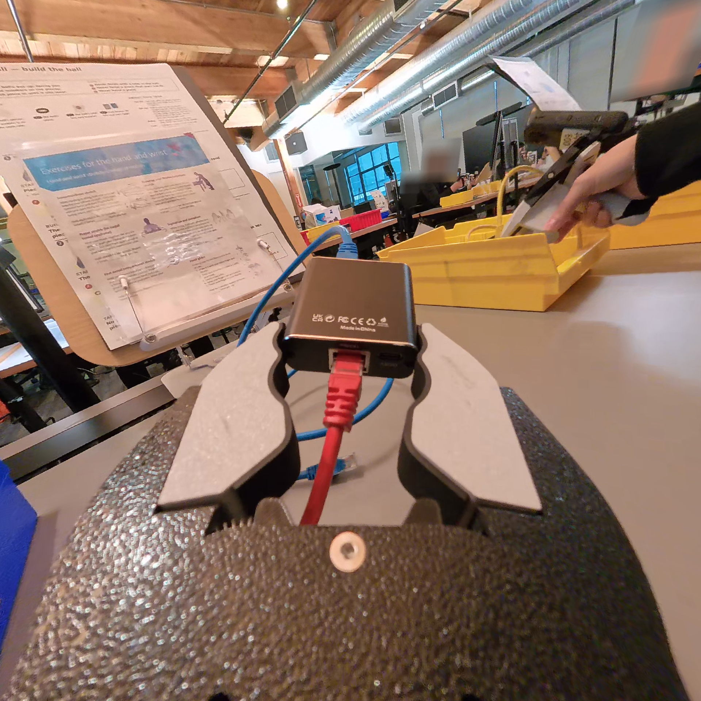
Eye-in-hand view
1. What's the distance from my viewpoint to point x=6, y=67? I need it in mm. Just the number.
400
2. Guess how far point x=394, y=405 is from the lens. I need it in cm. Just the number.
29.0
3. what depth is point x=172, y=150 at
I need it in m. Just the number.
0.442
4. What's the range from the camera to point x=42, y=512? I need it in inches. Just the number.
11.2
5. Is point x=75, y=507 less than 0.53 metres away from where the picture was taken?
Yes.
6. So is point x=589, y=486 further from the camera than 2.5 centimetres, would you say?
Yes.
